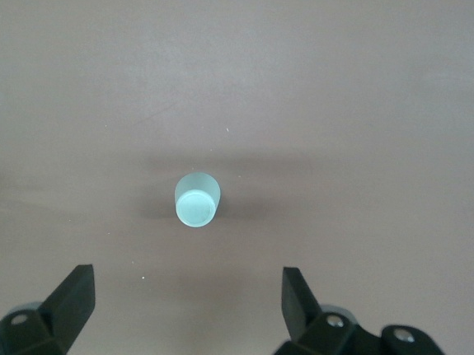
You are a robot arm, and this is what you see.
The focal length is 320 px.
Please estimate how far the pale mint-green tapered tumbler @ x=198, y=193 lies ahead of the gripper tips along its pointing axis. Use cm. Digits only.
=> 28.4
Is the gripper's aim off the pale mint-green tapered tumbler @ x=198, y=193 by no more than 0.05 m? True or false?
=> true
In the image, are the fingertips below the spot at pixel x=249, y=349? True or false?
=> false
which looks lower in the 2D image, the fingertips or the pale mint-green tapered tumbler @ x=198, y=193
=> the fingertips
